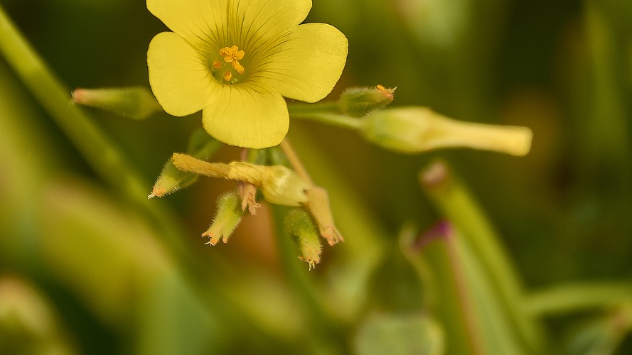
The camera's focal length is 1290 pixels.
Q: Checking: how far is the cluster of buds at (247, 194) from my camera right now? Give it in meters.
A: 0.148 m or so.
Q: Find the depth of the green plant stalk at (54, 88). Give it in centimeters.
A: I'd say 16.2 cm.
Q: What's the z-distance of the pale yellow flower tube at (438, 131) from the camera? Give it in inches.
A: Roughly 6.6 in from the viewpoint.
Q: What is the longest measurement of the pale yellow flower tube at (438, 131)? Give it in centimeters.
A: It's about 2.2 cm long.
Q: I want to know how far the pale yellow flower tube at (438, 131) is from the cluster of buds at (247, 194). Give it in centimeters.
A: The distance is about 3.2 cm.
